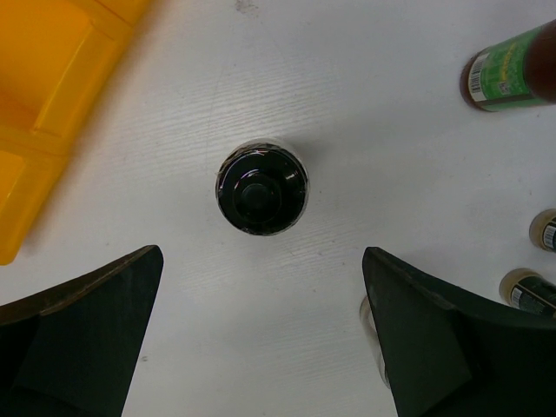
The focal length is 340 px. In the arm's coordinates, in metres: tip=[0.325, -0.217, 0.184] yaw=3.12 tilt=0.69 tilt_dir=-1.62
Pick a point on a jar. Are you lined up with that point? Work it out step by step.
Jar: pixel (261, 188)
Where the gripper would land, going straight down: (263, 223)
Gap right in the picture ≈ 0.000 m
Gap up in the picture ≈ 0.022 m
Picture right, in the arm's axes = (cos(yaw), sin(yaw)) = (cos(3.12), sin(3.12)) = (-1.000, 0.022)
Picture up, in the arm's axes = (-sin(yaw), cos(yaw)) = (-0.022, -1.000)
Move = gap right × picture right + gap up × picture up = 0.000 × (-1.000, 0.022) + 0.022 × (-0.022, -1.000) = (0.000, -0.022) m
Goal = tip + move = (0.325, -0.217) + (0.000, -0.022) = (0.325, -0.239) m
Distance to move = √(0.000² + (-0.022)²) = 0.022 m
Lined up (within 0.02 m)? 0.022 ≥ 0.02, so no
